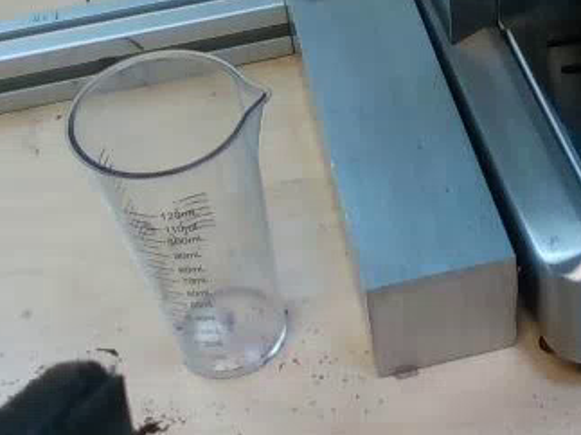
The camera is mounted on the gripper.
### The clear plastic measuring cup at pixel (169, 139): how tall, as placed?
Approximately 11.3 centimetres

